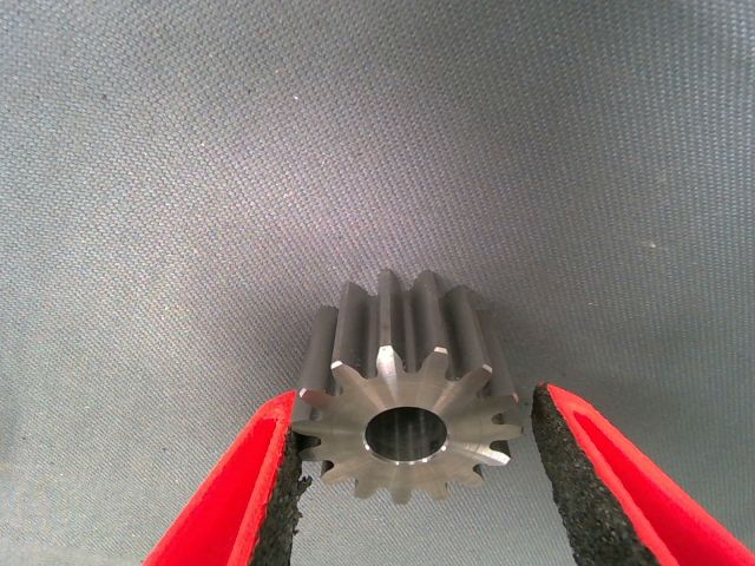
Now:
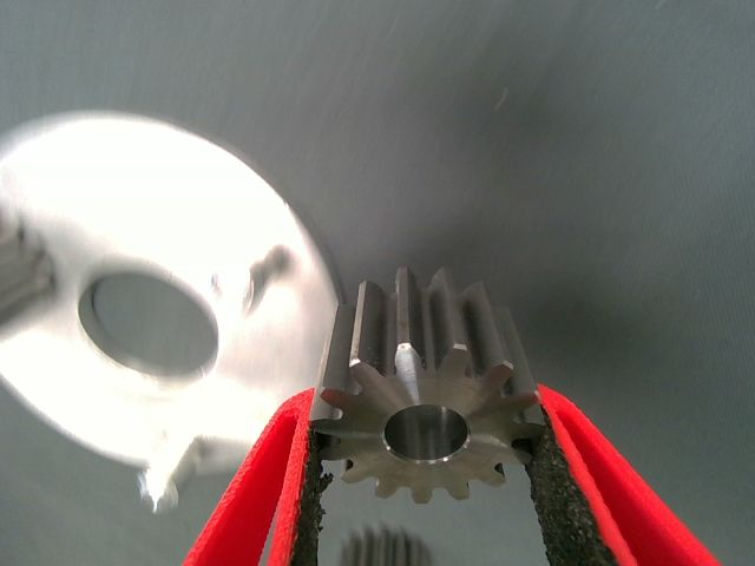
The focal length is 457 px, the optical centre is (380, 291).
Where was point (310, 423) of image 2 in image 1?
on the gripper
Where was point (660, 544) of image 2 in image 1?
on the gripper
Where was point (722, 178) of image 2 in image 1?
[497, 161]
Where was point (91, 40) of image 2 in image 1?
out of view
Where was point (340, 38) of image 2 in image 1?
out of view
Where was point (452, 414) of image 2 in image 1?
on the gripper
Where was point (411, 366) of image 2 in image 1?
moved
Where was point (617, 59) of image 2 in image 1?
out of view
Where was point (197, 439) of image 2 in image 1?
out of view
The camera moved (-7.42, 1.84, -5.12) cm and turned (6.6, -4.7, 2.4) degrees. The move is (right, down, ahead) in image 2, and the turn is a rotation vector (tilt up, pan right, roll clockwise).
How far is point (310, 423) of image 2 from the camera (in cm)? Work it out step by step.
In image 1: it moves with the camera, so can't triangulate
Depth by eye ≈ 7.9 cm
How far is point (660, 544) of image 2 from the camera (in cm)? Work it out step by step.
In image 1: it moves with the camera, so can't triangulate
Depth by eye ≈ 6.1 cm
